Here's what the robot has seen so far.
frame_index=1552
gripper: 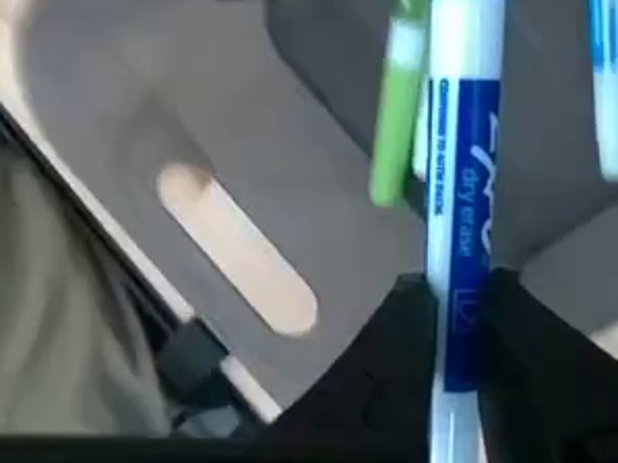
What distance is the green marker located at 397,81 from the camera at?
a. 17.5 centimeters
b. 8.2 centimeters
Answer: a. 17.5 centimeters
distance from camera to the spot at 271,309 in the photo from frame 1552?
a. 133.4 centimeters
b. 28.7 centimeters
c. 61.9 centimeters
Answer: b. 28.7 centimeters
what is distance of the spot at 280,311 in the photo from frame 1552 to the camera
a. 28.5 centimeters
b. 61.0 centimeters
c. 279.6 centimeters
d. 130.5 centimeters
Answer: a. 28.5 centimeters
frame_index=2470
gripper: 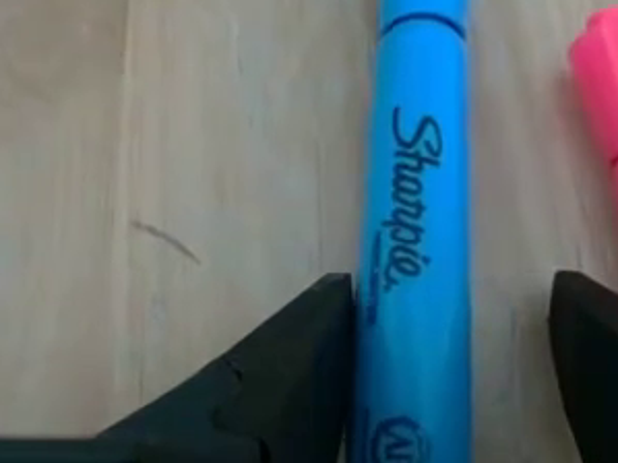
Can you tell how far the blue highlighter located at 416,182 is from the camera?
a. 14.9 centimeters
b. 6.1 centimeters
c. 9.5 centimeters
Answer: c. 9.5 centimeters
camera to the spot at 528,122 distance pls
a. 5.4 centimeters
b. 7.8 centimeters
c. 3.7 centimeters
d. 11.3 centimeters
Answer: d. 11.3 centimeters
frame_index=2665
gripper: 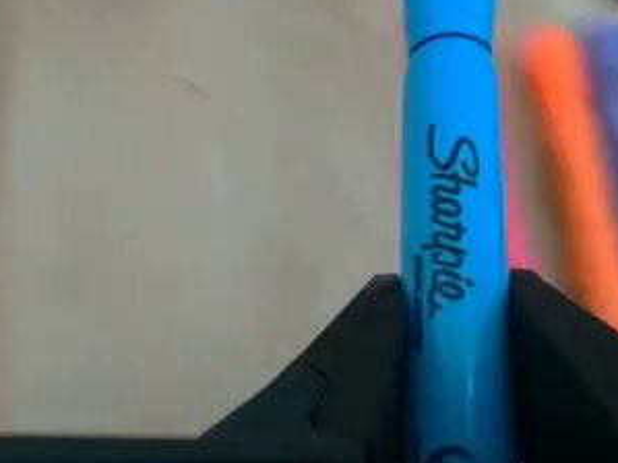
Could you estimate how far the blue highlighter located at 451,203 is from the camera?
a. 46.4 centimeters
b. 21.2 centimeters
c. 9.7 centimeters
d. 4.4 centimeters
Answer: c. 9.7 centimeters
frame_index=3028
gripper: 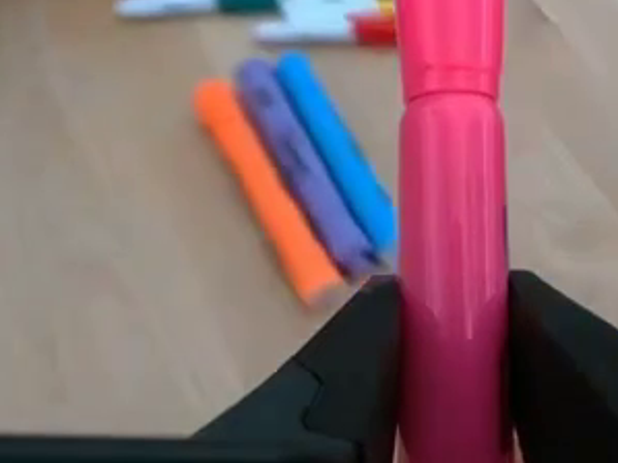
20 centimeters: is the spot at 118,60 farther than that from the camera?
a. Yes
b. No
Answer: a. Yes
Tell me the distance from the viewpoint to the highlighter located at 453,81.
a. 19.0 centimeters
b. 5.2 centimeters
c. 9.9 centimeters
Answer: c. 9.9 centimeters
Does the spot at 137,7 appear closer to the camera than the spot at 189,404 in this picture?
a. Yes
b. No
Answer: b. No
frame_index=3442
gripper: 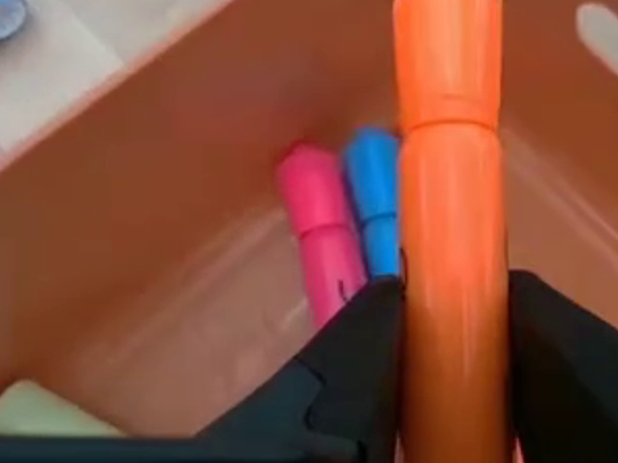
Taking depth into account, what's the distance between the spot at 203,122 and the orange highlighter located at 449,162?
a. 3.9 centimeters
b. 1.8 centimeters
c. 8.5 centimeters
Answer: c. 8.5 centimeters
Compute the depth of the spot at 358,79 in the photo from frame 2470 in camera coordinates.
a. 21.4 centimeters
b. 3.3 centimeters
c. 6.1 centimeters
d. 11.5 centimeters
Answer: d. 11.5 centimeters
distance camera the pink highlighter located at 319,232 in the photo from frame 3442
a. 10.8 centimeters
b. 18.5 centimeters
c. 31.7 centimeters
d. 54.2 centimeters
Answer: b. 18.5 centimeters
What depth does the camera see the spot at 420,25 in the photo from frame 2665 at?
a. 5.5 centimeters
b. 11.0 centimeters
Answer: b. 11.0 centimeters
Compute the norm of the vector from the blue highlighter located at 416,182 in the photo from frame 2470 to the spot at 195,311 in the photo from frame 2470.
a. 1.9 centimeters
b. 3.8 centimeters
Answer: b. 3.8 centimeters
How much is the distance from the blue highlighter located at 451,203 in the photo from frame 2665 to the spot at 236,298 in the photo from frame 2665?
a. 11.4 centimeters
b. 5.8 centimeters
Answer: a. 11.4 centimeters
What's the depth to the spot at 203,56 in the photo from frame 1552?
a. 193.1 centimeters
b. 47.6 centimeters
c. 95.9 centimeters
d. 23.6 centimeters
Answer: d. 23.6 centimeters
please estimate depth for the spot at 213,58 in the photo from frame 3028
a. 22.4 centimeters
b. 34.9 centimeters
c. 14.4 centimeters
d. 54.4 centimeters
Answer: b. 34.9 centimeters
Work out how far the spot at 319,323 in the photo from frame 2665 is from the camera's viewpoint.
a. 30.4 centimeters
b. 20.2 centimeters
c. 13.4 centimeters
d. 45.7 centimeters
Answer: b. 20.2 centimeters
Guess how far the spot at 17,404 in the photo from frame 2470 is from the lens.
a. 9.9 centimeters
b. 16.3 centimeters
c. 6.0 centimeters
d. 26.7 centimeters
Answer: a. 9.9 centimeters
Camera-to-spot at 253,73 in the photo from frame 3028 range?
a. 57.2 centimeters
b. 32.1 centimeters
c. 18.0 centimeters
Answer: b. 32.1 centimeters
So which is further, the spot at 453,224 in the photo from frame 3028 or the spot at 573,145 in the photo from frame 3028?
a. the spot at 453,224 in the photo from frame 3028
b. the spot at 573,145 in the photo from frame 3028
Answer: b. the spot at 573,145 in the photo from frame 3028
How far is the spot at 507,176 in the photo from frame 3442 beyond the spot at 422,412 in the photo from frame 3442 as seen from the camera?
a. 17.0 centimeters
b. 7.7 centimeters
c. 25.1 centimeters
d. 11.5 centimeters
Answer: d. 11.5 centimeters
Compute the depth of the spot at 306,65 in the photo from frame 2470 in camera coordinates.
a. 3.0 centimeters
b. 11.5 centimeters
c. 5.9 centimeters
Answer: b. 11.5 centimeters
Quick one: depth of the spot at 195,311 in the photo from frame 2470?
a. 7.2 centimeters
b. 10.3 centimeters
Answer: b. 10.3 centimeters
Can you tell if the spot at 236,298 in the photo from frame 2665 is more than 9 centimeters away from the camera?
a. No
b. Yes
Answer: b. Yes
